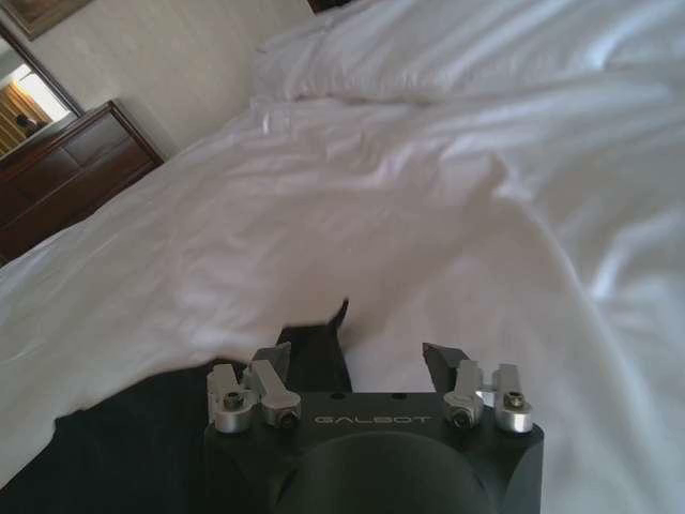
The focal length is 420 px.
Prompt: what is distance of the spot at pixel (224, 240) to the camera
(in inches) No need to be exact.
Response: 22

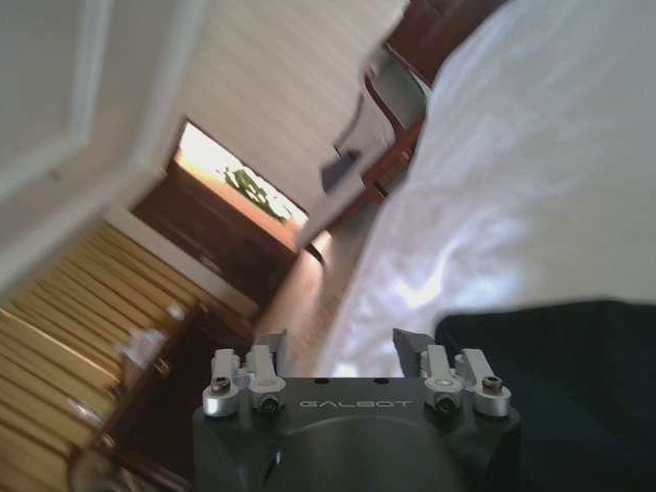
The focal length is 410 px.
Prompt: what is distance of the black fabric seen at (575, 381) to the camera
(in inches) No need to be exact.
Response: 11

